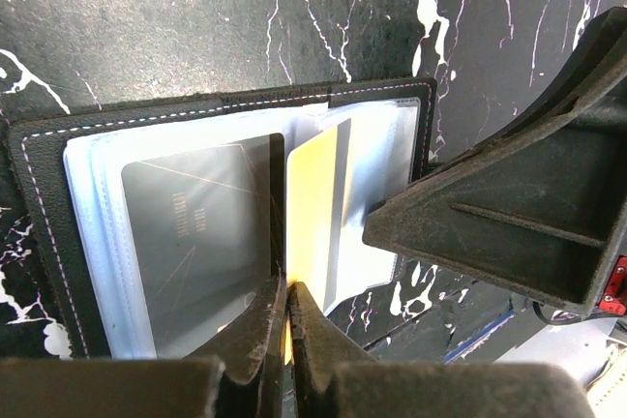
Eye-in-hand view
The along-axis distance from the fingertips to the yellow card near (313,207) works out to 1.1 in.
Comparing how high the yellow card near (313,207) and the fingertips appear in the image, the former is higher.
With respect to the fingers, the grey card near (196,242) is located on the left.
